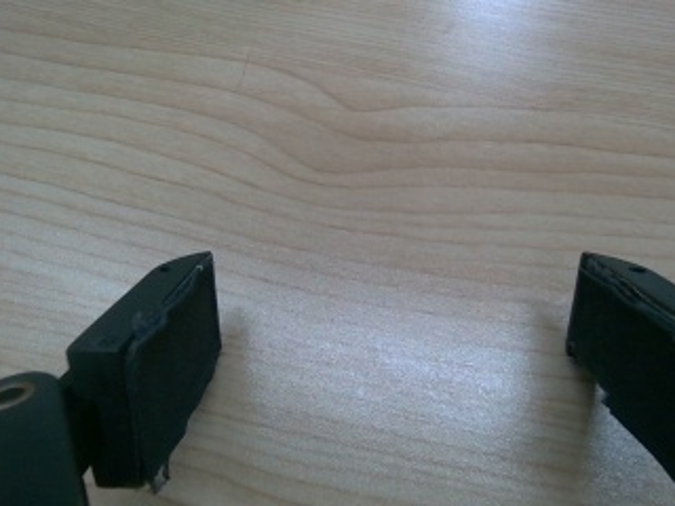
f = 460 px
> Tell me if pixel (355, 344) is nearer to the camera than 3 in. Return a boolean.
False
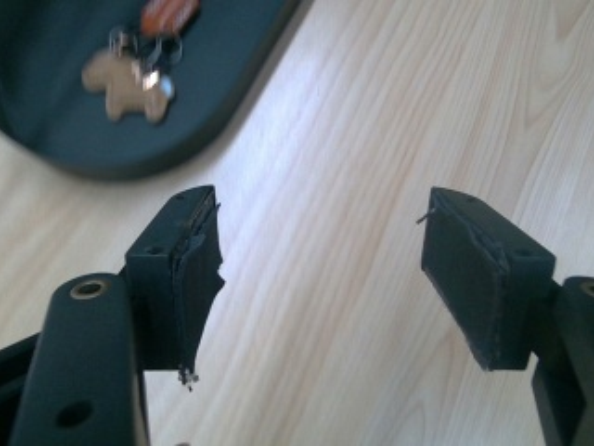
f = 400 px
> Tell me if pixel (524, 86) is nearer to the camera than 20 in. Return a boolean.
True
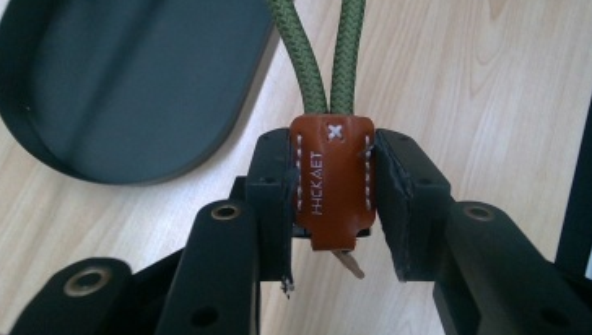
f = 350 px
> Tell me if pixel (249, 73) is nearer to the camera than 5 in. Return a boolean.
False
